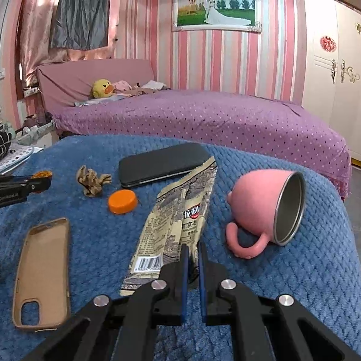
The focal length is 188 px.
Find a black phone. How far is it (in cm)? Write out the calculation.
Pixel: (161, 169)
Edge pixels: (118, 175), (209, 153)
Apparent span = sqrt((209 - 118)**2 + (175 - 153)**2) = 94 px
Physical span ~ 15.8 cm
Distance = focal length * physical span / apparent span = 188 * 15.8 / 94 = 31.6 cm
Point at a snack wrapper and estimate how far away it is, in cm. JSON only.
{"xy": [179, 213], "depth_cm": 15.8}
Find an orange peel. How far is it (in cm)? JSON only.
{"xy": [43, 174], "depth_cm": 20.6}
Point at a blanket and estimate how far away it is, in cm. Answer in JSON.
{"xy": [313, 273], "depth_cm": 14.8}
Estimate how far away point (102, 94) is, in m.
1.52
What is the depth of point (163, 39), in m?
2.13
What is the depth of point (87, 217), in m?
0.22
